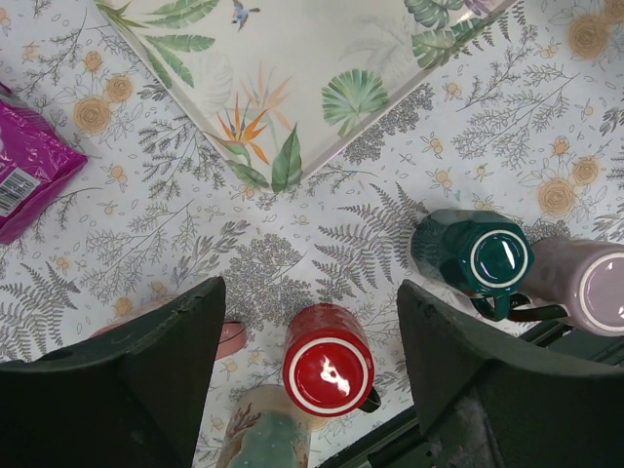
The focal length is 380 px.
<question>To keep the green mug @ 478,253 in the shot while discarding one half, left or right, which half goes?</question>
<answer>Left</answer>
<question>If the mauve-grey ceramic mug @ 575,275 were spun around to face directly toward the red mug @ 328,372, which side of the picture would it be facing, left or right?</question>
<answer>Left</answer>
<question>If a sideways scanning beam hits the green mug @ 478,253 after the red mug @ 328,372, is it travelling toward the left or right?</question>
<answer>Right</answer>
